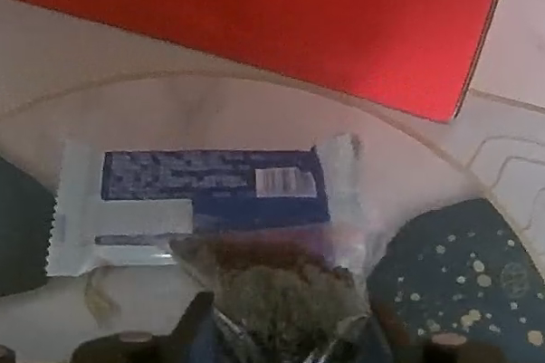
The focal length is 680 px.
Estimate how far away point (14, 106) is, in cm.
24.7
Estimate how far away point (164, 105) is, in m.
0.25
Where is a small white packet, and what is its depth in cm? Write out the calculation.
Pixel: (120, 209)
Opposite edges: (55, 208), (360, 201)
Apparent span = sqrt((360 - 55)^2 + (208 - 201)^2) = 305 px
Real span ≈ 9.9 cm
Distance from the camera = focal length * real span / apparent span = 680 * 9.9 / 305 = 22.1 cm
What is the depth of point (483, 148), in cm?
25.3
